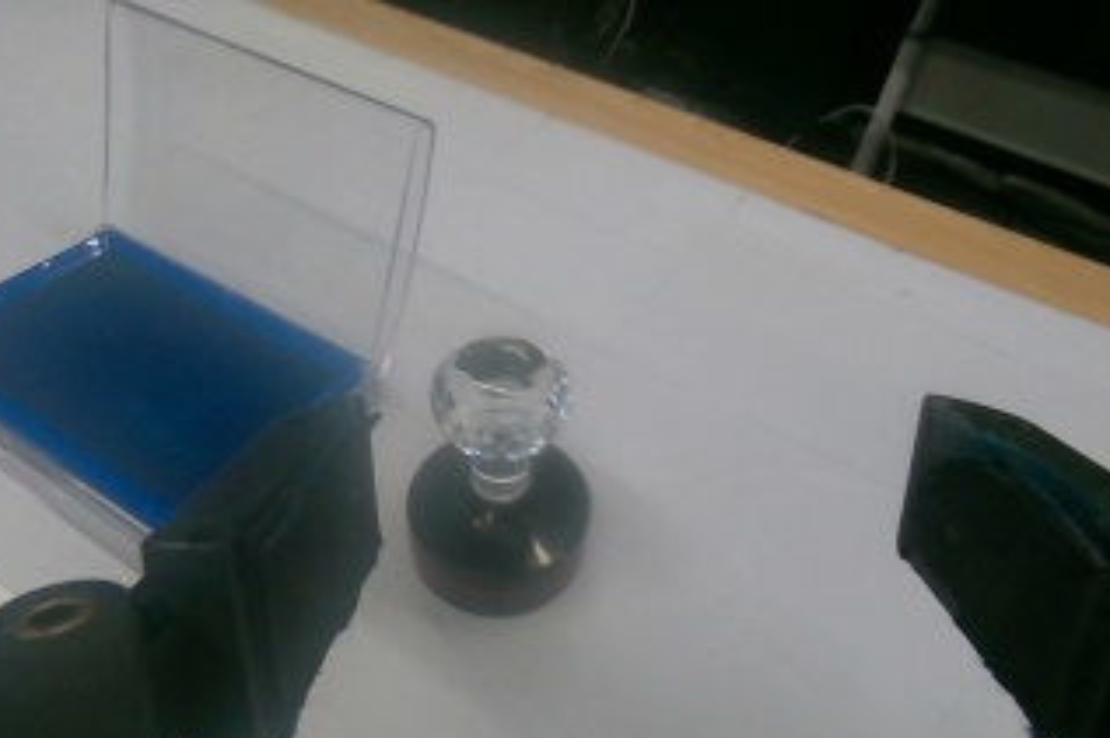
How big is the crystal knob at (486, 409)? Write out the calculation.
Real size ≈ 3.1 cm
Endpoints: (434, 382), (549, 443)
Size in pixels = √((549 − 434)² + (443 − 382)²) = 130 px
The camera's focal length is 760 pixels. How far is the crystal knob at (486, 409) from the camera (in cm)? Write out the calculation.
Distance = focal length × real size / size in pixels = 760 × 3.1 / 130 = 18.1 cm
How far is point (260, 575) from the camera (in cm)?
6.9
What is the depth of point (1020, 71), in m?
1.37
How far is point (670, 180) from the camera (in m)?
0.39
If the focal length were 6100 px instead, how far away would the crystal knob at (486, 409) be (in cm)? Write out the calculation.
Distance = focal length × real size / size in pixels = 6100 × 3.1 / 130 = 145.5 cm
